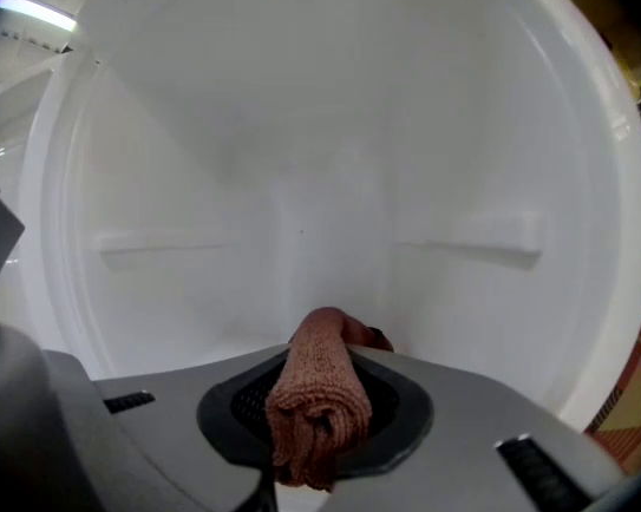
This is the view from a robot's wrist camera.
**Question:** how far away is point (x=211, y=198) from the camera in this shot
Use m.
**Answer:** Depth: 0.176 metres.

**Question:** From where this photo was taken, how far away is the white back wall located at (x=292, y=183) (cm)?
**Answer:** Depth: 18.5 centimetres.

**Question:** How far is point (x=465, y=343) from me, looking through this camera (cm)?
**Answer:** 15.8 centimetres, roughly.

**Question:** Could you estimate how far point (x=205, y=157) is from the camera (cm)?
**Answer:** Approximately 16.1 centimetres.

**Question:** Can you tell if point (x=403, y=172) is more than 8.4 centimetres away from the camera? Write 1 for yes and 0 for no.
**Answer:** 1

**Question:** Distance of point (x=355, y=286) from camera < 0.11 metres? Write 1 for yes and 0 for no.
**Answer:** 0

